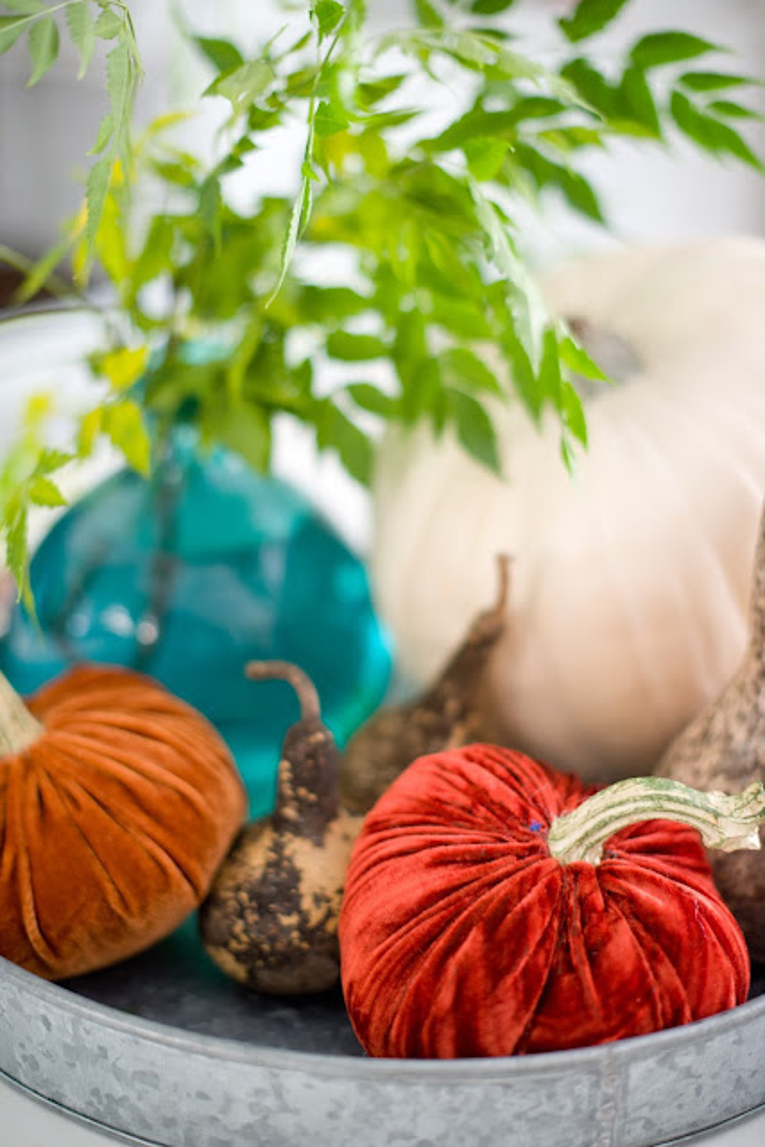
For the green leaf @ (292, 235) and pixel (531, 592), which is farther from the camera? It's pixel (531, 592).
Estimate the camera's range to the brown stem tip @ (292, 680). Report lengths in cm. The camera is 58.7 centimetres from the brown stem tip @ (292, 680).
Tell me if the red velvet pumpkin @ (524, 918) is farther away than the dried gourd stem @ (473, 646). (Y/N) N.
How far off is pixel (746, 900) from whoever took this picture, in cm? I'd say 55.7 centimetres.
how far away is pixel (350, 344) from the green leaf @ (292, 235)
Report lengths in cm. Looks like 16.9 centimetres.
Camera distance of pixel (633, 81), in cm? The depth is 61.7 centimetres.
